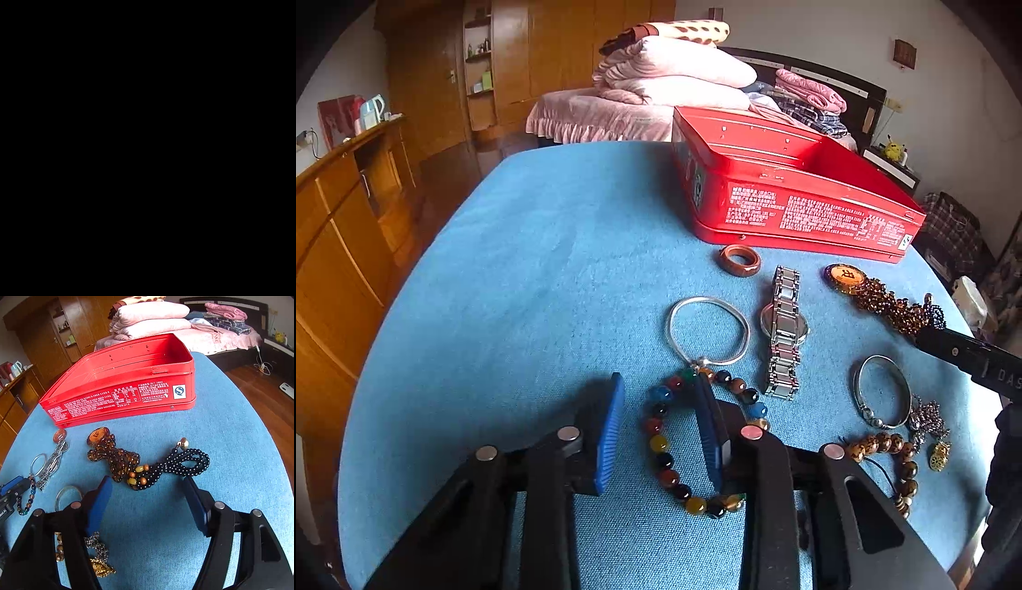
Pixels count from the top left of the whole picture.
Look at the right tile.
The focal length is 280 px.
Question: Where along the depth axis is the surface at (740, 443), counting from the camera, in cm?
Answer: 7.3 cm or so.

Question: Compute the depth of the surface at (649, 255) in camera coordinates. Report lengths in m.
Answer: 0.188 m.

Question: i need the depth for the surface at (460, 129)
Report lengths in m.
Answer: 2.158 m.

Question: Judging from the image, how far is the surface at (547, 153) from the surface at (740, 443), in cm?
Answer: 40.4 cm or so.

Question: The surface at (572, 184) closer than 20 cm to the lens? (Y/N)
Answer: N

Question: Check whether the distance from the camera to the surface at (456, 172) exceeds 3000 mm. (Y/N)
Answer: N

